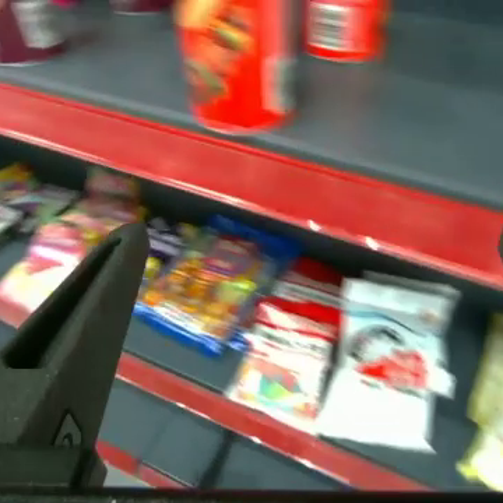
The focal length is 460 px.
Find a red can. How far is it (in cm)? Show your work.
Pixel: (345, 21)
Edge pixels: (305, 30), (383, 30)
Span in the image = 383 − 305 = 78 px
Actual span ≈ 6.5 cm
Depth = focal length × actual span ÷ span in the image = 460 × 6.5 ÷ 78 = 38.3 cm
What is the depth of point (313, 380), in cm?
60.4
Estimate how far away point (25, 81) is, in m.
0.359
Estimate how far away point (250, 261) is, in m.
0.743
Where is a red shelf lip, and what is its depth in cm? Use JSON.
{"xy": [445, 231], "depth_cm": 26.6}
